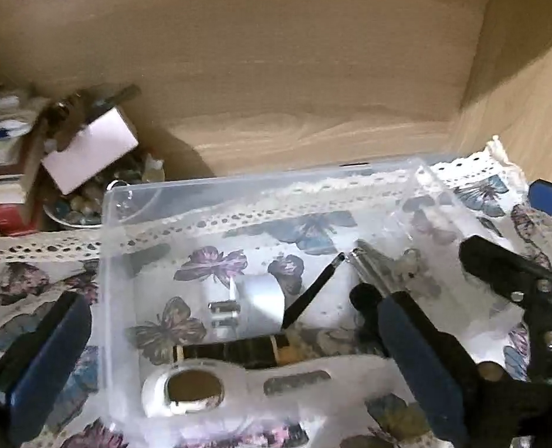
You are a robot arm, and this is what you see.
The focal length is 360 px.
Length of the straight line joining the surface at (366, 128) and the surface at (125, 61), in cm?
28.2 centimeters
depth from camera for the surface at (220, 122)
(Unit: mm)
343 millimeters
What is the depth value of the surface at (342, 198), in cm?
35.4 centimeters
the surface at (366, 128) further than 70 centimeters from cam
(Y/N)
N
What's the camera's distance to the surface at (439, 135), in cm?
47.2 centimeters
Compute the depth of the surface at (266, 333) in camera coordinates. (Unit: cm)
22.7 centimeters
